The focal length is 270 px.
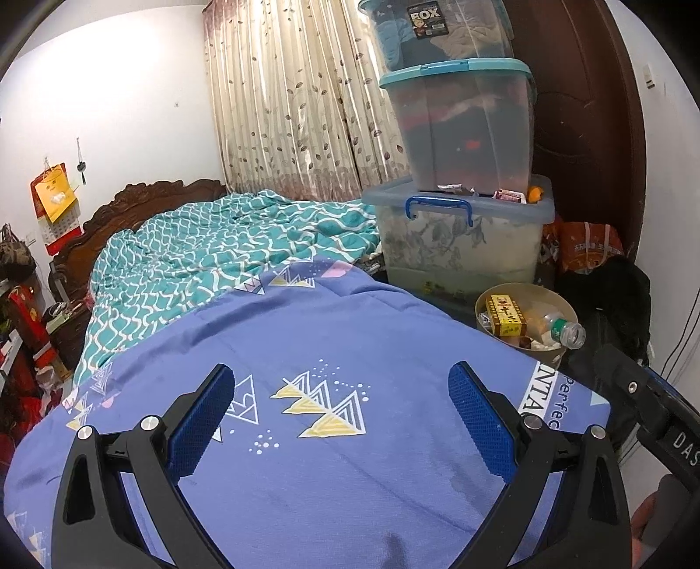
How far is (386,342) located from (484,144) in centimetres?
46.1

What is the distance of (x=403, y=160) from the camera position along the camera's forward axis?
1.181m

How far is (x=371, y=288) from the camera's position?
1.764 ft

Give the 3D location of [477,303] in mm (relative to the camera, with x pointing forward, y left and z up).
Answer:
(469, -257, -16)

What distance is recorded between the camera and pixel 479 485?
0.186m

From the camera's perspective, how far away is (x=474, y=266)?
546 millimetres

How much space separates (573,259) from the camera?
0.825 metres

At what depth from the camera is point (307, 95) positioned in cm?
127.2

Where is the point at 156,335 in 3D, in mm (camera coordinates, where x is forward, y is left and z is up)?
(509, 433, -95)

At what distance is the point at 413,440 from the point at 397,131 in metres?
1.282

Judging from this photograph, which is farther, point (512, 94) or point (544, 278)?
point (544, 278)

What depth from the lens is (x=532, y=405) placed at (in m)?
0.246

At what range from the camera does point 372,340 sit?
1.367 feet

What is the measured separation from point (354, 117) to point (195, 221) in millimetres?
1372

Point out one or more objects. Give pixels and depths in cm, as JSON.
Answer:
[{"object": "blue bedspread", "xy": [350, 333], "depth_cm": 44.5}]

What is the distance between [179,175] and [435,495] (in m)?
2.609

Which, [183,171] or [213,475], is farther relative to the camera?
[183,171]

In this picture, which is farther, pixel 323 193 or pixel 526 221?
pixel 323 193
